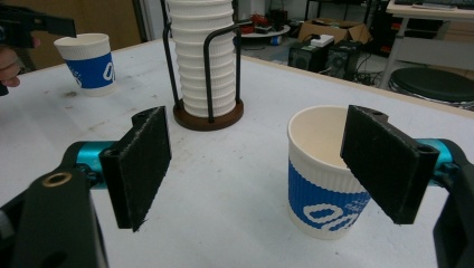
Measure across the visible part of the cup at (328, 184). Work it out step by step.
True size ≈ 10.8 cm
Opposite edges: (327, 106), (329, 238)
Size in pixels = sqrt((329 - 327)^2 + (238 - 106)^2) = 132 px
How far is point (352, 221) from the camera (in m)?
0.19
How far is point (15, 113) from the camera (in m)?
0.38
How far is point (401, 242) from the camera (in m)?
0.20
